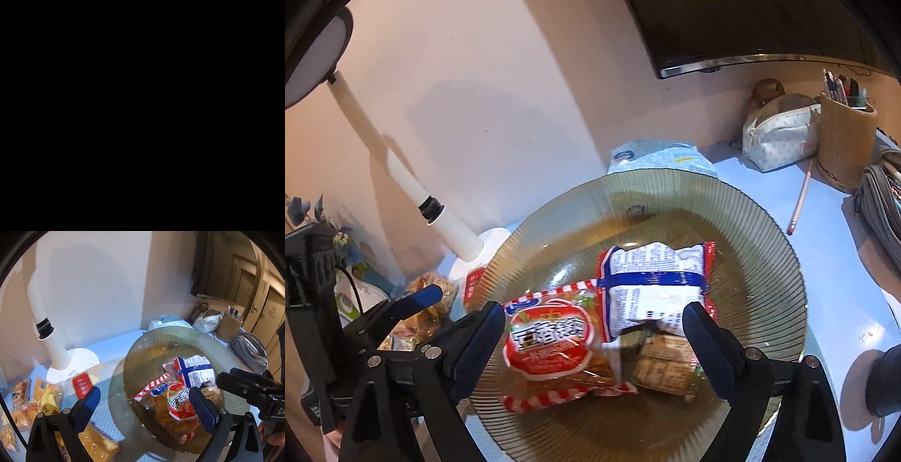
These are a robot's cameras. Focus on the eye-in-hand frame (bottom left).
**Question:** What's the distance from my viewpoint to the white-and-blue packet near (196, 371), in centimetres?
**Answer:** 19.9 cm

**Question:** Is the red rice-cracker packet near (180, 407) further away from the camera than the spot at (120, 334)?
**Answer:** Nope

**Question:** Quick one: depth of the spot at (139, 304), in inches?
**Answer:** 12.1 in

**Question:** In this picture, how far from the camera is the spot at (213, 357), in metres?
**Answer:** 0.249 m

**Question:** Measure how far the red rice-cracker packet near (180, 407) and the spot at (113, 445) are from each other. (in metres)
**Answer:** 0.121 m

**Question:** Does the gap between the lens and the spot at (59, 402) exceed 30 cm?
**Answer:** Nope

